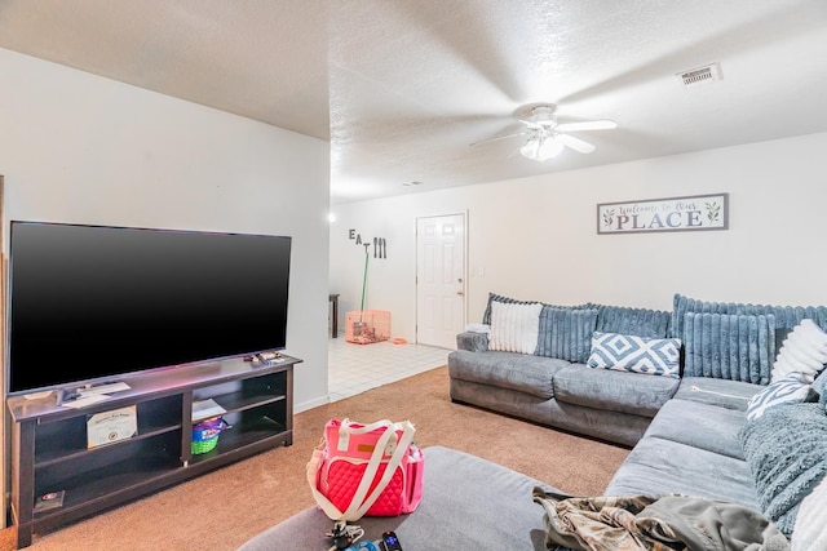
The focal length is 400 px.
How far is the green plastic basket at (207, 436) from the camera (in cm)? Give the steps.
Edges: (209, 419), (208, 452)
Real span: about 20.4 cm
Span in pixels = sqrt((209 - 208)^2 + (452 - 419)^2) = 33 px
Depth = focal length * real span / span in pixels = 400 * 20.4 / 33 = 247.3 cm
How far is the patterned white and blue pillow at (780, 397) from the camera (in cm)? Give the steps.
Edges: (746, 412), (812, 383)
Real span: about 34.2 cm
Span in pixels = sqrt((812 - 746)^2 + (412 - 383)^2) = 72 px
Depth = focal length * real span / span in pixels = 400 * 34.2 / 72 = 190.0 cm
